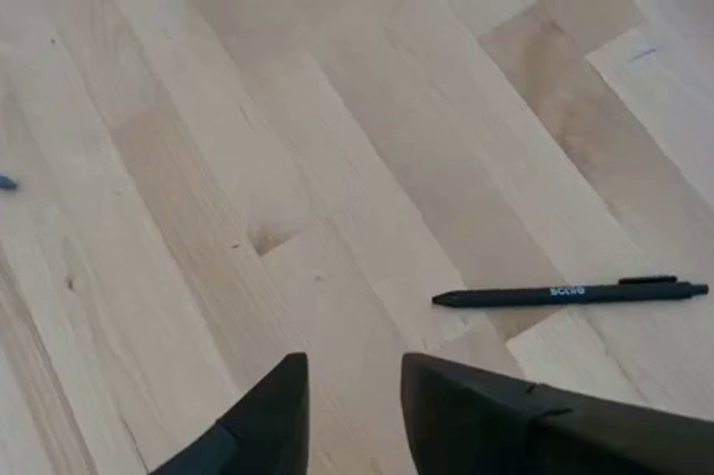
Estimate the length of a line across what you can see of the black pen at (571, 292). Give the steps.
Actual size ≈ 14.6 cm
Opposite edges: (432, 300), (706, 285)
Apparent size = √((706 − 432)² + (300 − 285)²) = 274 px
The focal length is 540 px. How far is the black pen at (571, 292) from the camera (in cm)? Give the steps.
Depth = focal length × actual size ÷ apparent size = 540 × 14.6 ÷ 274 = 28.8 cm
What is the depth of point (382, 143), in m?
0.328
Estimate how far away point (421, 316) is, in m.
0.302
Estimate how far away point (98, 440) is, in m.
0.307
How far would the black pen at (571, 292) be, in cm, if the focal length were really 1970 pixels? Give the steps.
Depth = focal length × actual size ÷ apparent size = 1970 × 14.6 ÷ 274 = 105.0 cm
